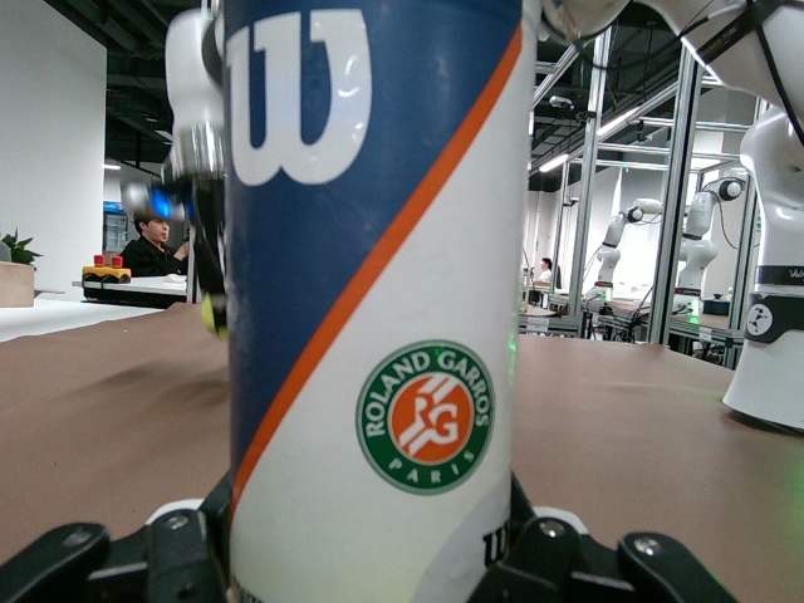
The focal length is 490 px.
**How far do the arm's fingertips sit from the can at pixel 377,289?
1: 30.8 centimetres
2: 10.3 centimetres
3: 21.4 centimetres
4: 14.9 centimetres**
2

